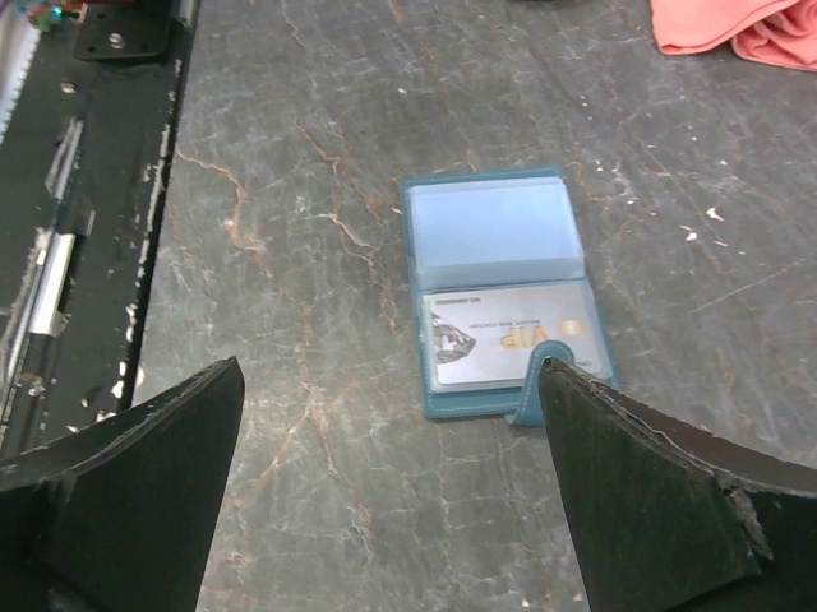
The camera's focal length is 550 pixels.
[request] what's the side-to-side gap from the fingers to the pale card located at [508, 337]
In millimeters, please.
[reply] 62 millimeters to the right, approximately.
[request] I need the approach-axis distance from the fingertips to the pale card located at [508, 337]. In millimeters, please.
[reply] 94 millimeters or so.
